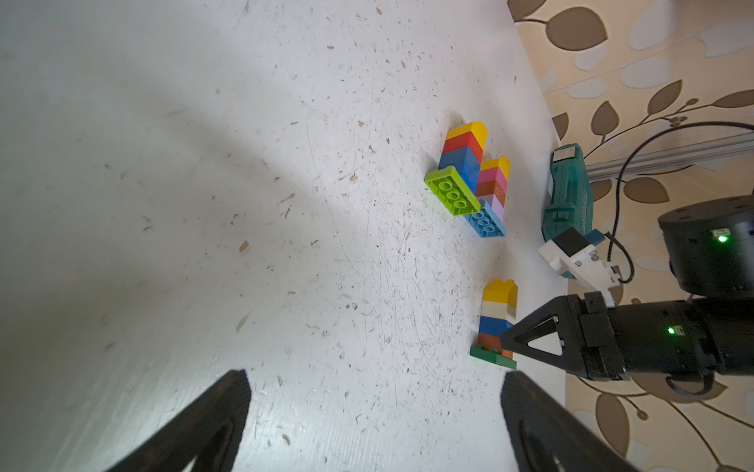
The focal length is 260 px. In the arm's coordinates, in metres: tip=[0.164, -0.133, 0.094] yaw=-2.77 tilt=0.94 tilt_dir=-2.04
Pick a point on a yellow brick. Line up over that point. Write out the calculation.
Yellow brick: at (477, 128)
Where the gripper would land: (272, 339)
Error right in the picture ≈ 0.206 m
Error up in the picture ≈ 0.179 m
Picture right, in the arm's axes = (cos(yaw), sin(yaw)) = (cos(-2.77), sin(-2.77)) = (-0.932, -0.363)
Picture up, in the arm's axes = (-sin(yaw), cos(yaw)) = (0.363, -0.932)
Move = error right · picture right + error up · picture up = 0.206 · (-0.932, -0.363) + 0.179 · (0.363, -0.932) = (-0.127, -0.242) m
Target = tip + move = (0.164, -0.133) + (-0.127, -0.242) = (0.037, -0.375) m
Distance to move = √((-0.127)² + (-0.242)²) = 0.273 m
Lined up before the move (within 0.02 m)? 0.273 ≥ 0.02, so no
